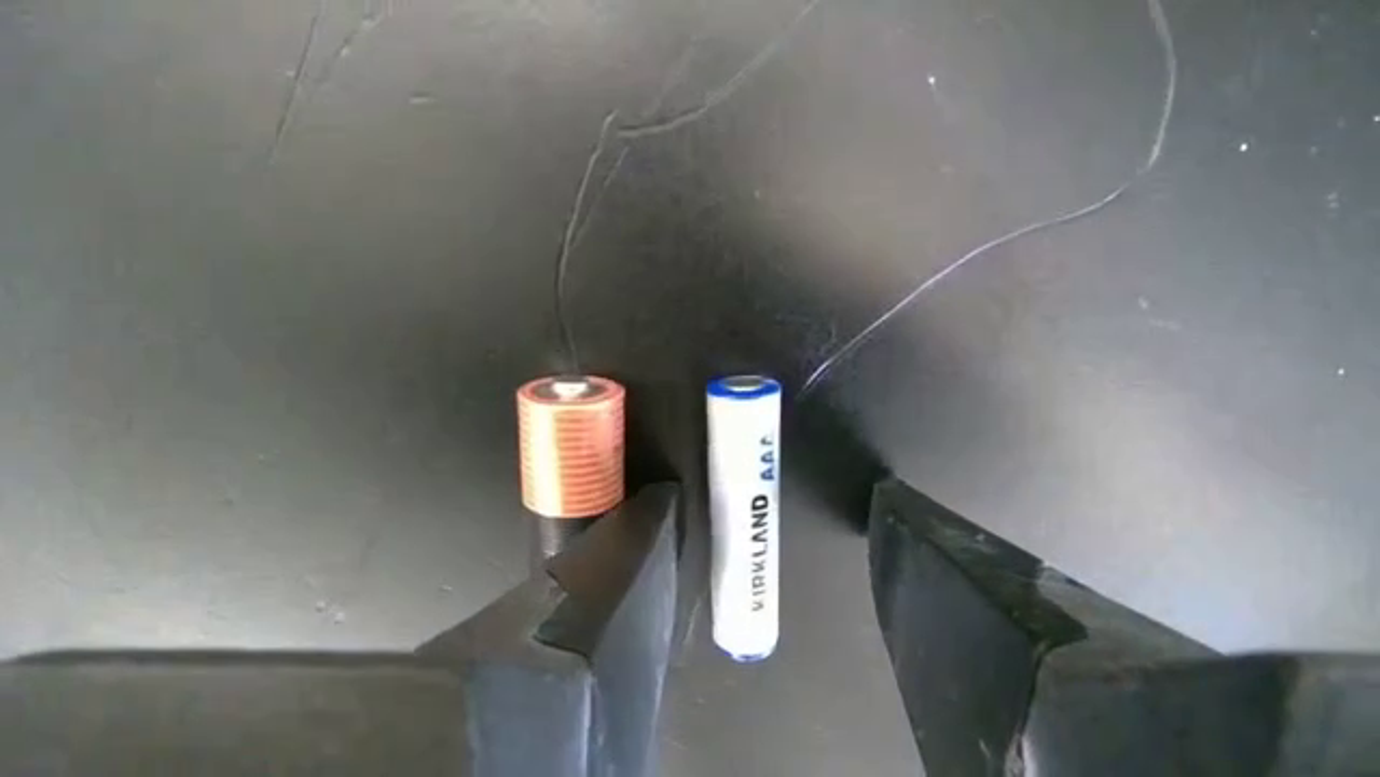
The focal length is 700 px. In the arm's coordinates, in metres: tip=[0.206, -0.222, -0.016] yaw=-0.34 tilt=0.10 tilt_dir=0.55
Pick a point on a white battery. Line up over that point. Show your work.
White battery: pixel (742, 519)
Where the gripper would land: (765, 510)
Offset right in the image ≈ -0.005 m
Offset up in the image ≈ 0.006 m
Image right, in the arm's axes = (cos(yaw), sin(yaw)) = (cos(-0.34), sin(-0.34)) = (0.943, -0.333)
Image up, in the arm's axes = (-sin(yaw), cos(yaw)) = (0.333, 0.943)
Move = offset right × image right + offset up × image up = -0.005 × (0.943, -0.333) + 0.006 × (0.333, 0.943) = (-0.003, 0.007) m
New position = tip + move = (0.206, -0.222) + (-0.003, 0.007) = (0.203, -0.215) m
Distance to move = √((-0.003)² + 0.007²) = 0.008 m
Already lined up (within 0.02 m)? 0.008 < 0.02, so yes
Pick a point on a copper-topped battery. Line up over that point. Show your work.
Copper-topped battery: pixel (574, 445)
Where the gripper would land: (765, 510)
Offset right in the image ≈ -0.028 m
Offset up in the image ≈ 0.018 m
Image right, in the arm's axes = (cos(yaw), sin(yaw)) = (cos(-0.34), sin(-0.34)) = (0.943, -0.333)
Image up, in the arm's axes = (-sin(yaw), cos(yaw)) = (0.333, 0.943)
Move = offset right × image right + offset up × image up = -0.028 × (0.943, -0.333) + 0.018 × (0.333, 0.943) = (-0.020, 0.026) m
New position = tip + move = (0.206, -0.222) + (-0.020, 0.026) = (0.186, -0.196) m
Distance to move = √((-0.020)² + 0.026²) = 0.033 m
Already lined up (within 0.02 m)? 0.033 ≥ 0.02, so no
